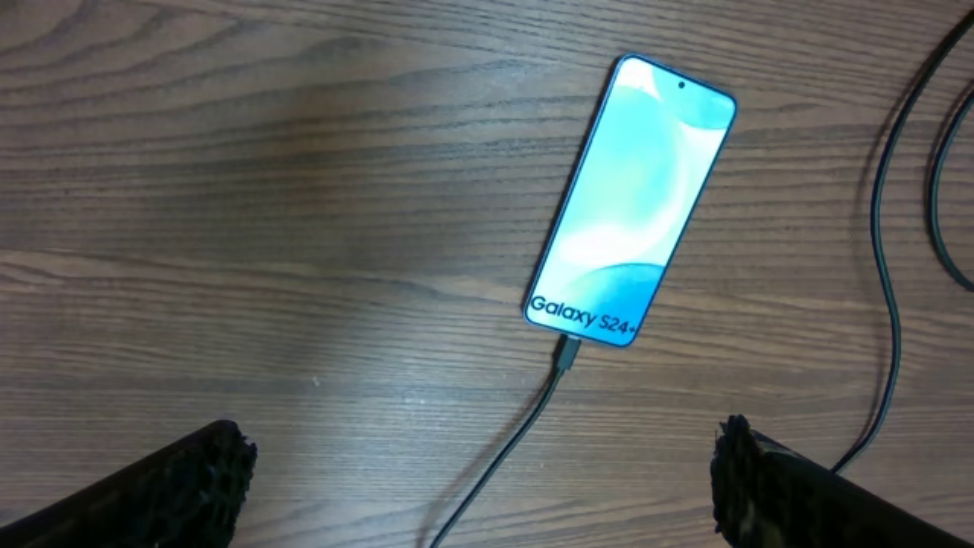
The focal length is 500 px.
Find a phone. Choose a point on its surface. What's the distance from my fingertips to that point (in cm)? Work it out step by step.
Where the fingertips would meet: pixel (484, 450), depth ≈ 9.5 cm
Phone: pixel (664, 119), depth ≈ 27.4 cm
Forward = object depth − fingertip depth = 27.4 − 9.5 = 17.9 cm
Right of the fingertips ≈ 9.9 cm
Down from the fingertips ≈ -12.1 cm
Distance = √(forward² + right² + down²) = √(17.9² + 9.9² + (-12.1)²) = 23.8 cm
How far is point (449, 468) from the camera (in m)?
0.34
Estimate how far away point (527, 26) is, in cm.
25.7
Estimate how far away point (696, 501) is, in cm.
37.8
